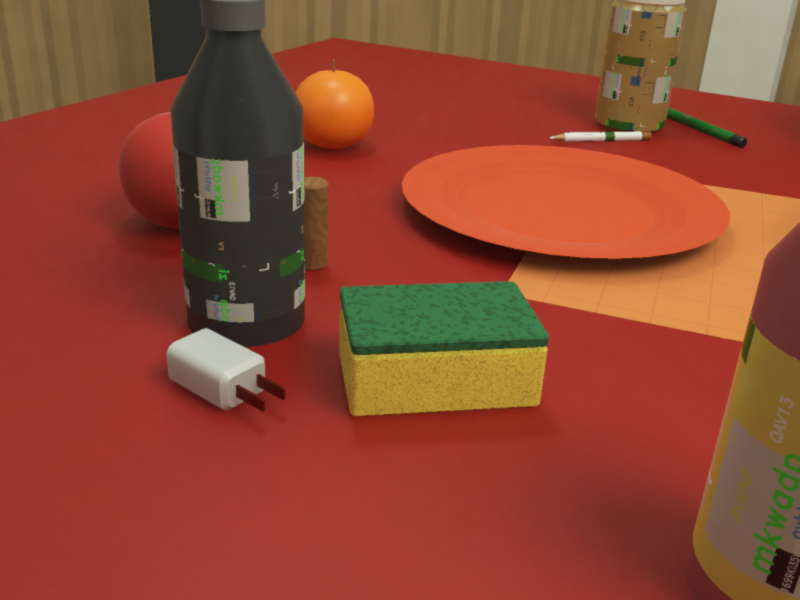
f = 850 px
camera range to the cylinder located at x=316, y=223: 20.6in
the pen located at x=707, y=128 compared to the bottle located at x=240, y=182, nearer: The bottle
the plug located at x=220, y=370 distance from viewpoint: 15.3in
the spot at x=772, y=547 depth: 10.6in
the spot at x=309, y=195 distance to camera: 20.2in
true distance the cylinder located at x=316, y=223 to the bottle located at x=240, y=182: 4.6in
